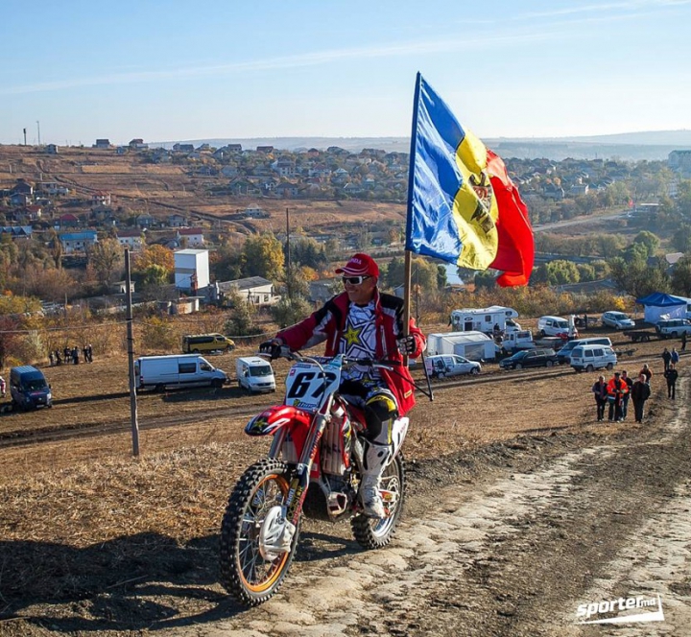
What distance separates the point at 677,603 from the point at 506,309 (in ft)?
177

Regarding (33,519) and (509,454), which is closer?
(33,519)

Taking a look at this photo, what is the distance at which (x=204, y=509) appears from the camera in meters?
7.36

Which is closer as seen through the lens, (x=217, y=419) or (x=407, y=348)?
(x=407, y=348)

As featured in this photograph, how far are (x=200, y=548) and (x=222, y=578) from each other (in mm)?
1243

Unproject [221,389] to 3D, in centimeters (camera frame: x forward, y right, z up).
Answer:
(4172, -587, -337)

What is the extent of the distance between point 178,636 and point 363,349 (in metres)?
2.66

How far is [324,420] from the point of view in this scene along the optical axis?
20.0ft

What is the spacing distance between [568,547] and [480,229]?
12.6ft

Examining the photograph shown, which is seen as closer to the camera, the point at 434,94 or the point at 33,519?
the point at 33,519

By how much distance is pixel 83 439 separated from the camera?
30.3 metres

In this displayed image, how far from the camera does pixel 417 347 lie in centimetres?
660

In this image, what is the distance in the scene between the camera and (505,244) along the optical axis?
993 centimetres

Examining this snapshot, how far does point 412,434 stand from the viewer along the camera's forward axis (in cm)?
1173

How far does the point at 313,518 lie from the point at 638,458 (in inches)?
269

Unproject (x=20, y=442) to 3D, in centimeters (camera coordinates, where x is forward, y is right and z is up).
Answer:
(3059, -1124, -430)

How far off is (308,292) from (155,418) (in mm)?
41528

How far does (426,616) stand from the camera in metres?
5.58

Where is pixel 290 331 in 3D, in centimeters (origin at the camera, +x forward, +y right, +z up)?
(673, -42, -10)

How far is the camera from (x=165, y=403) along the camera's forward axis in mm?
38656

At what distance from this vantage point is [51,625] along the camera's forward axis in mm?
4965

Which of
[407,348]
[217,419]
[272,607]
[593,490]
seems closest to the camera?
[272,607]

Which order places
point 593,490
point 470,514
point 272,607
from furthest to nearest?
1. point 593,490
2. point 470,514
3. point 272,607
